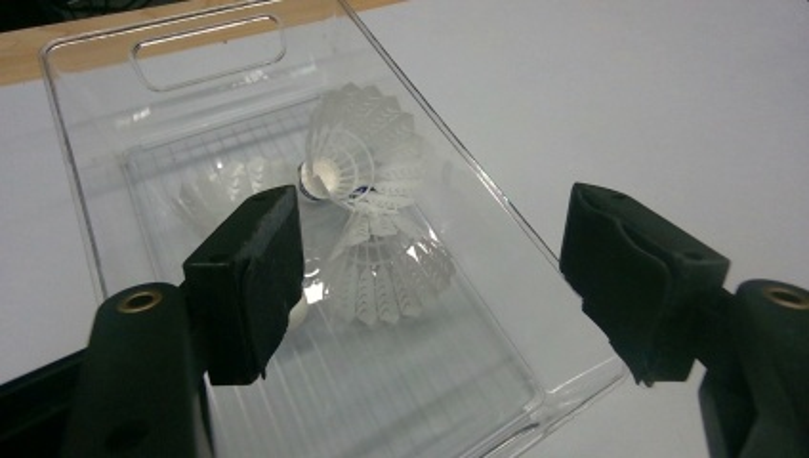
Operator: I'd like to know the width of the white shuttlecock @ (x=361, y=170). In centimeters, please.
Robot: around 5.9 cm
